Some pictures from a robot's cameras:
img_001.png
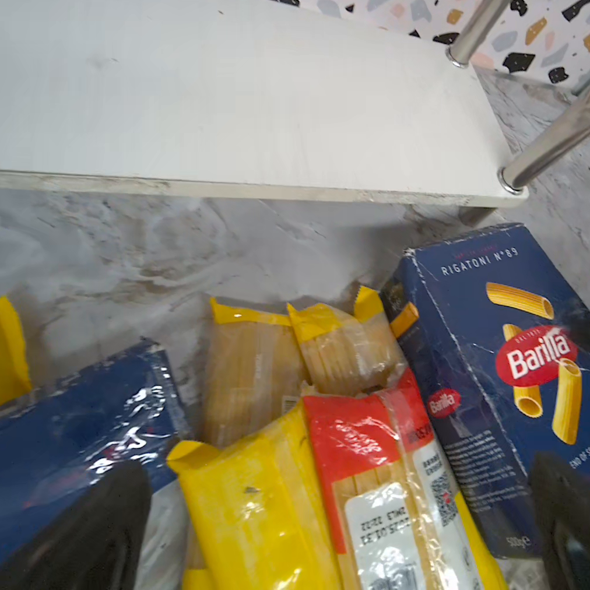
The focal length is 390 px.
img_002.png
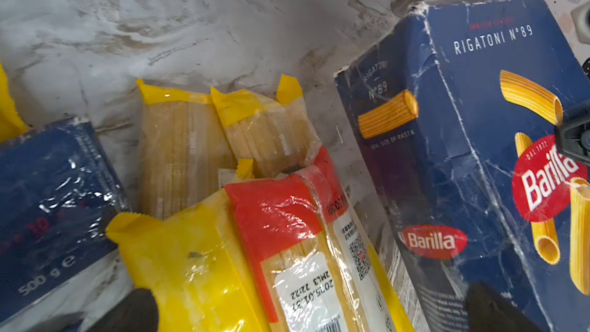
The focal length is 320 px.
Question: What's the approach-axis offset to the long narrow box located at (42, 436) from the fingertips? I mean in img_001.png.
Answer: That'd be 75 millimeters.

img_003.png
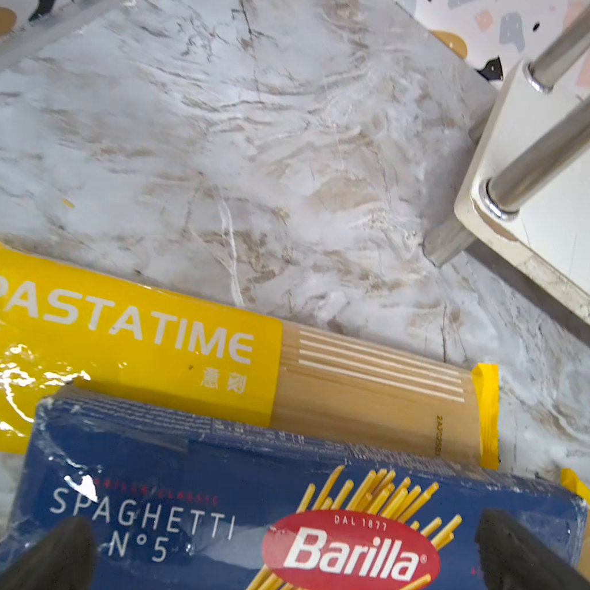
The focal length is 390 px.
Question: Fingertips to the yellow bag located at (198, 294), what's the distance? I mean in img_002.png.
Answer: The yellow bag located at (198, 294) is 106 millimeters away.

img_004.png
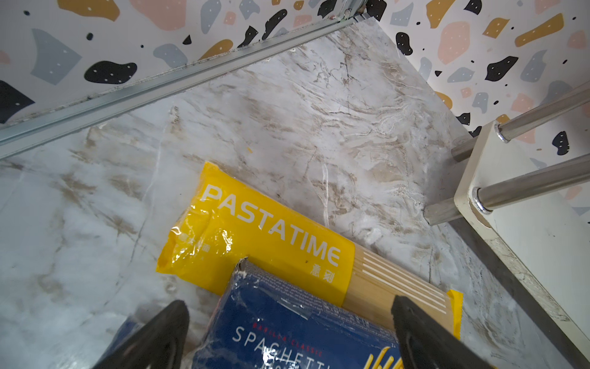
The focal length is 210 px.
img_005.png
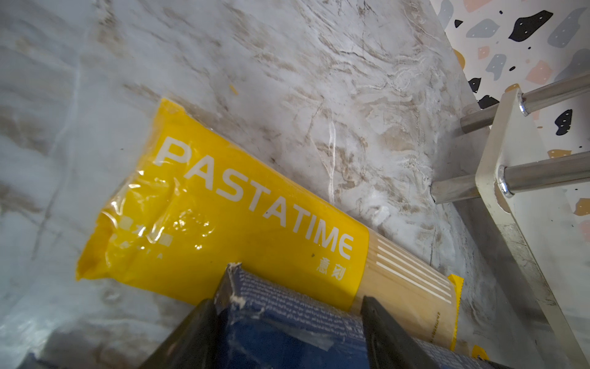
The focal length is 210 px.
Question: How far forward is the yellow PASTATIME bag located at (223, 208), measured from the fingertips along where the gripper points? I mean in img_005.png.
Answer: About 36 millimeters.

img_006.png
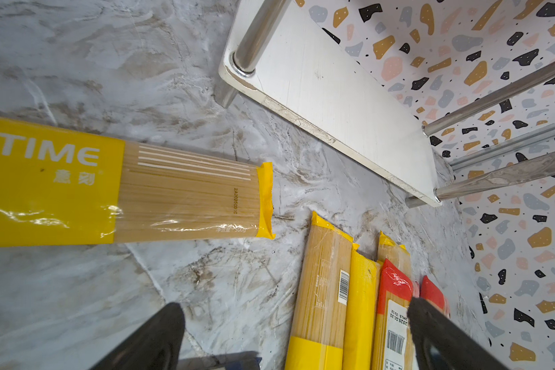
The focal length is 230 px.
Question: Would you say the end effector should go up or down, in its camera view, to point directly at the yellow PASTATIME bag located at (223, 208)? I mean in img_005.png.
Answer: I'd say up.

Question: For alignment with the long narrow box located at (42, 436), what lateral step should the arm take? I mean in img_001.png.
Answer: Estimate: 143 millimeters to the left.

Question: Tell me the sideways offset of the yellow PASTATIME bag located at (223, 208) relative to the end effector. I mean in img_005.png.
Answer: 35 millimeters to the left, roughly.

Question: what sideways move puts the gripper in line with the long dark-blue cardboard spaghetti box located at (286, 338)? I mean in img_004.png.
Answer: Just about 2 millimeters to the left.

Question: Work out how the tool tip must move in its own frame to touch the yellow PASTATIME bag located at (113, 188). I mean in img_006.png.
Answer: It's 146 millimeters to the left, 4 millimeters up and 103 millimeters forward.

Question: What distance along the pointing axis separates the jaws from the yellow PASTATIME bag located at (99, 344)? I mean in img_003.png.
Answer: 98 millimeters or so.

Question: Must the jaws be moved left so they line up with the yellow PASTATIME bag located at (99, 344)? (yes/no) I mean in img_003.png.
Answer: yes

